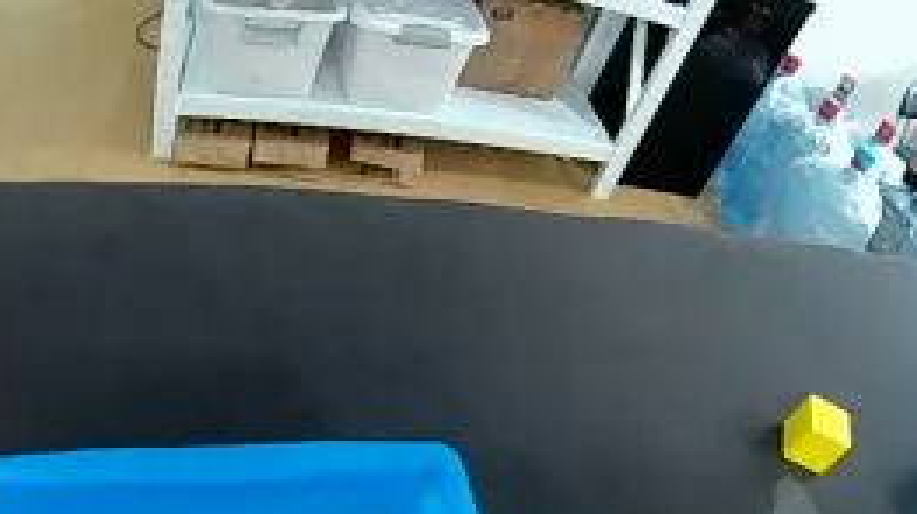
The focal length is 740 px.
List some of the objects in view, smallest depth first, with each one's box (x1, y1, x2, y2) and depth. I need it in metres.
1. yellow cube: [780, 395, 850, 476], 0.411 m
2. plastic water bottle: [774, 147, 882, 252], 1.674 m
3. white storage shelf: [178, 59, 612, 164], 1.764 m

